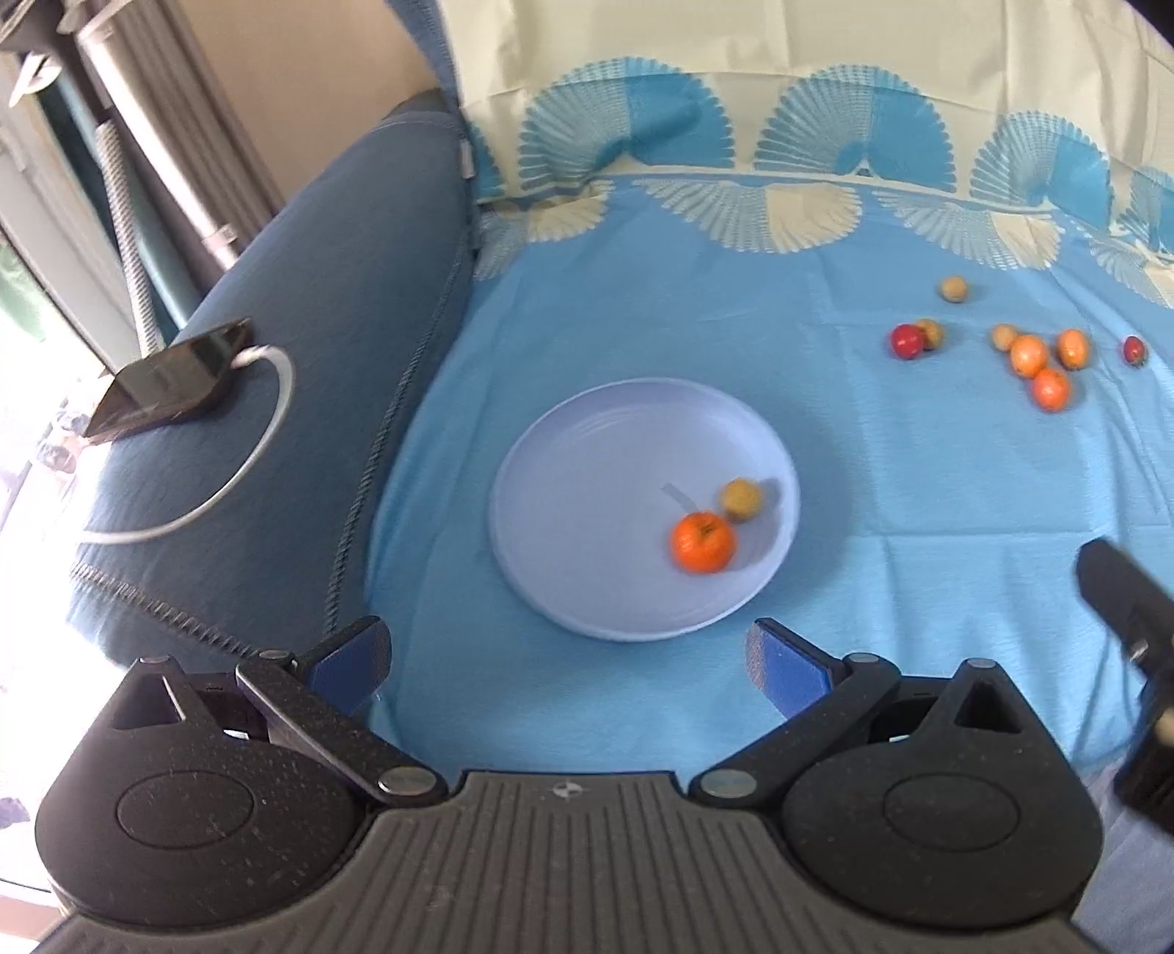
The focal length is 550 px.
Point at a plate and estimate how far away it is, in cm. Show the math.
Position in the image: (588, 498)
Edge pixels: (495, 553), (792, 465)
Size in the image = sqrt((792 - 495)^2 + (553 - 465)^2) = 310 px
True size ≈ 19.9 cm
Distance from the camera = focal length * true size / size in the image = 550 * 19.9 / 310 = 35.3 cm
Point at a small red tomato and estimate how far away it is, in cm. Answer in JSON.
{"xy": [907, 339], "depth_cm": 38.0}
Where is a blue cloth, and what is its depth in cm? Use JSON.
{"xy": [952, 501], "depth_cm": 31.6}
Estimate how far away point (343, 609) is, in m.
0.33
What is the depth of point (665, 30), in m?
0.44
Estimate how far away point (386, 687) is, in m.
0.33
